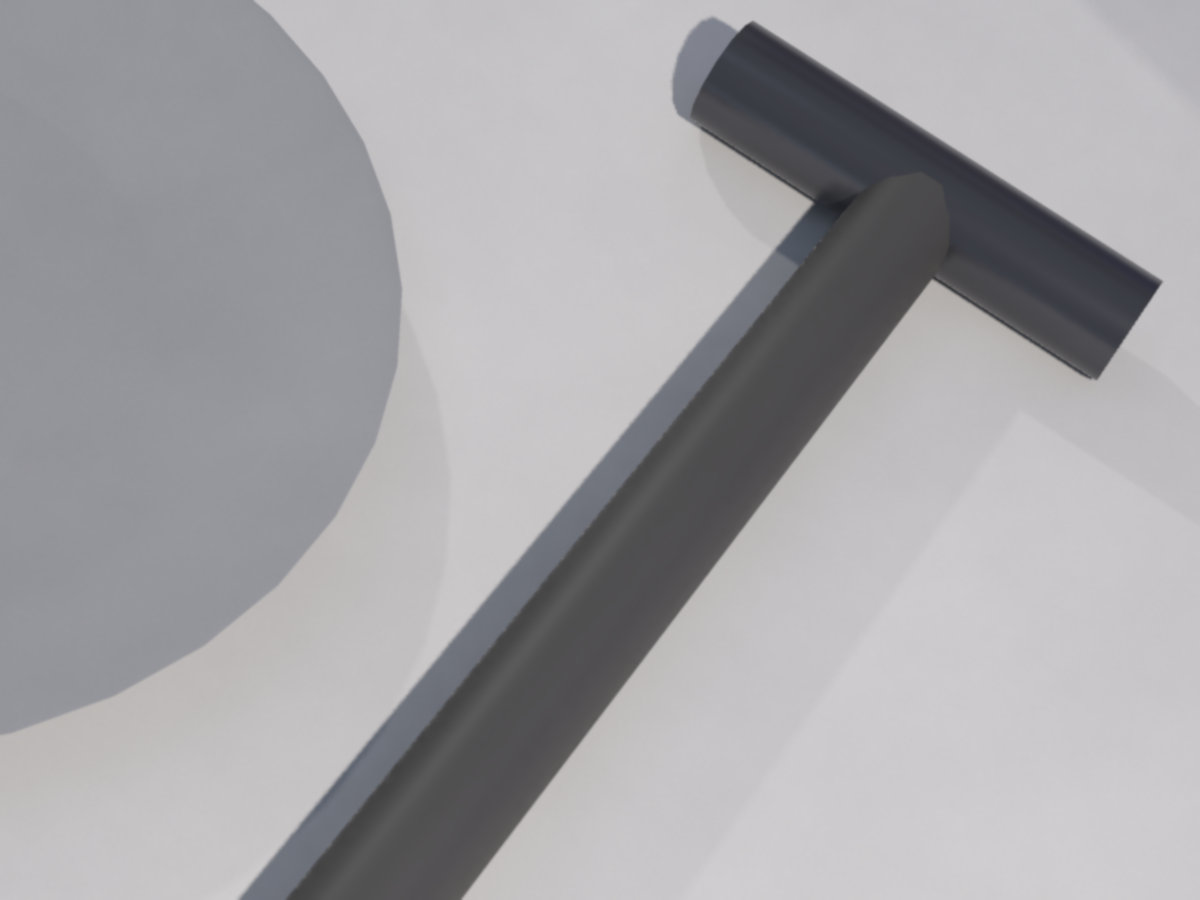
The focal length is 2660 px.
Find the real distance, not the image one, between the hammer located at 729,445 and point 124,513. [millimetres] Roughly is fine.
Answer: Close to 121 mm.
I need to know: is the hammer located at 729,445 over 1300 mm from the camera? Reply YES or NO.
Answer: NO.
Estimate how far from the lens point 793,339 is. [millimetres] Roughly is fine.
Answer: The camera is 555 mm from point 793,339.
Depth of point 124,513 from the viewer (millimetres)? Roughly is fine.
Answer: Depth: 514 mm.
